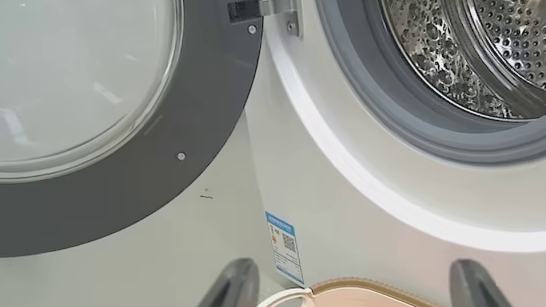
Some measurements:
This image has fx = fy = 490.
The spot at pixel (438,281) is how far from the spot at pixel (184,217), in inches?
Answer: roughly 28.8 inches
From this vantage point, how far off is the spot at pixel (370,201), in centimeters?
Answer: roughly 52.9 centimeters
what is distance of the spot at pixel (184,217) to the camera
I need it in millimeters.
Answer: roughly 1122 millimeters
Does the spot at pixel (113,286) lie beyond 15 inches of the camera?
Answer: yes
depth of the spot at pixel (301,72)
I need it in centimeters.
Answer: roughly 55.4 centimeters
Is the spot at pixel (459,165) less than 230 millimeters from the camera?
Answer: no
